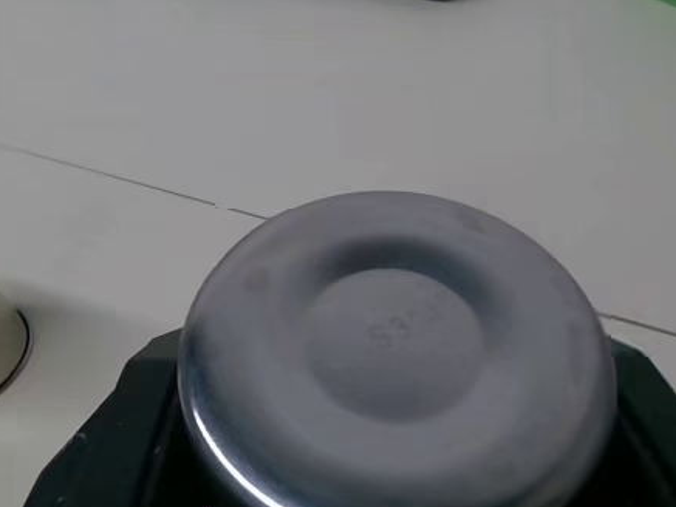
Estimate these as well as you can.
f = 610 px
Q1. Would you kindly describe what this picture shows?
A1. A shiny, round metal object with a recessed circle in its centre sits between dark gripper parts, above a pale surface with a thin dark line across it.

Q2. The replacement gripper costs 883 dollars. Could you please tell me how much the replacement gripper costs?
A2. The replacement gripper costs 883 dollars.

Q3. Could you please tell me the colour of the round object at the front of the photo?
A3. Silvery grey

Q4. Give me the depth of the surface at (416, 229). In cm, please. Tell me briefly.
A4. 7.4 cm, roughly.

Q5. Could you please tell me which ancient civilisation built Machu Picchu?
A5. Machu Picchu was built by the Inca civilisation.

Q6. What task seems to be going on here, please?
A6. A gripper seems to be holding or moving a round metal item above a flat surface.

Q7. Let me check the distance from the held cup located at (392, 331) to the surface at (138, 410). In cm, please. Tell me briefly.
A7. approx 2.9 cm

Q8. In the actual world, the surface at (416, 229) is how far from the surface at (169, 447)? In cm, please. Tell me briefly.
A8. Looks like 3.7 cm.

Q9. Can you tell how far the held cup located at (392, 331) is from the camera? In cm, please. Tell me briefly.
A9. Roughly 6.6 cm from the viewpoint.

